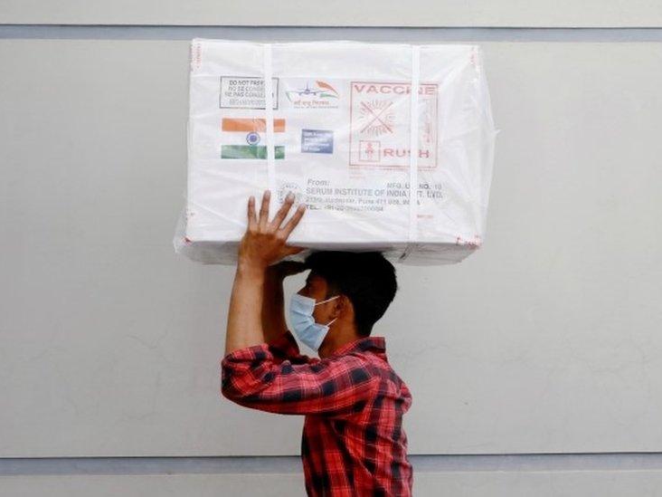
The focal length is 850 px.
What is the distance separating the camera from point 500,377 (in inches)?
118

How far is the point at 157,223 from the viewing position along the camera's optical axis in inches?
117

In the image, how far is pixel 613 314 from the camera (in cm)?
304

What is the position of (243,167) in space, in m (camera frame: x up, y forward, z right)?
(0.19, 1.99, -0.21)

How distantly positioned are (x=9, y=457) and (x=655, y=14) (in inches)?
110

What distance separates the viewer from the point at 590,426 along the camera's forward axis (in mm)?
3016

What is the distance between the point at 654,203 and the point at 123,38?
78.3 inches

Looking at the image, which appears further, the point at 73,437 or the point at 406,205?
the point at 73,437

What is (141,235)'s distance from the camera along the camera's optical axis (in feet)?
9.73

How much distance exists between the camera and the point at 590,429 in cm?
301

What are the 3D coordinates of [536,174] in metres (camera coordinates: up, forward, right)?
(0.27, 3.05, 0.74)

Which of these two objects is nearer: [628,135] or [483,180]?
[483,180]

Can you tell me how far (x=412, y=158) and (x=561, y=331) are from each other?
4.25ft

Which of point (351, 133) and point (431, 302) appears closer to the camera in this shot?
point (351, 133)

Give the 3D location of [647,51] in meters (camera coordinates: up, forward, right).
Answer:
(0.71, 3.09, 1.15)

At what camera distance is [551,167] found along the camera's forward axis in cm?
305

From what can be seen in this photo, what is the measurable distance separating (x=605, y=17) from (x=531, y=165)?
0.60 metres

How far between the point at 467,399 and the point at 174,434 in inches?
40.7

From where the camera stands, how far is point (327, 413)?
2.02m

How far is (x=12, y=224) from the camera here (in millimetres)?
2938

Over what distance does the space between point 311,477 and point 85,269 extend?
1.25m
